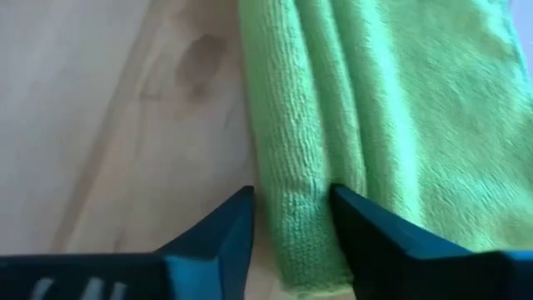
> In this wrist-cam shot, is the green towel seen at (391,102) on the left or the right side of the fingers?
Right.
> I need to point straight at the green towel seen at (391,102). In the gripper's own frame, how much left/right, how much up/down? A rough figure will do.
Go 4 centimeters right and 3 centimeters up.
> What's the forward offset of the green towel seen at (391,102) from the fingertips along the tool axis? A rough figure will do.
Looks like 3 centimeters.
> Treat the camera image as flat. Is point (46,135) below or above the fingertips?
In the camera image, point (46,135) is above the fingertips.
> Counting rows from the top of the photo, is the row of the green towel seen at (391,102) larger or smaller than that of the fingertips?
The row number is smaller for the green towel seen at (391,102).
